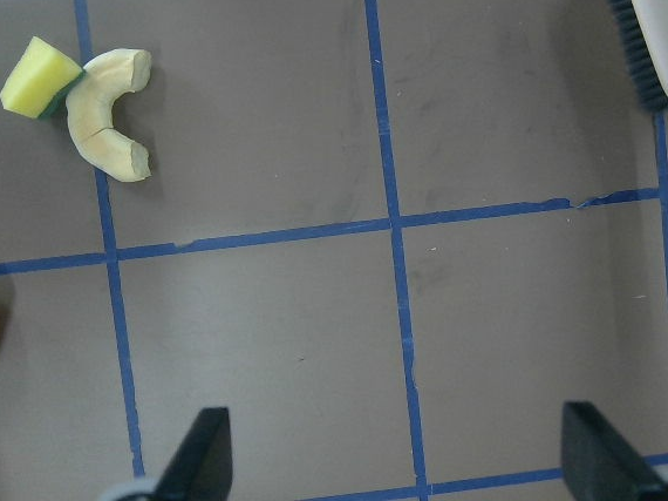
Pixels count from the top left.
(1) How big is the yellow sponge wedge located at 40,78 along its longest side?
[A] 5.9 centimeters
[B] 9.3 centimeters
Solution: [A] 5.9 centimeters
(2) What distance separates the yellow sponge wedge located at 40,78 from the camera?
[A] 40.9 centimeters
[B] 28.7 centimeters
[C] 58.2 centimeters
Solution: [A] 40.9 centimeters
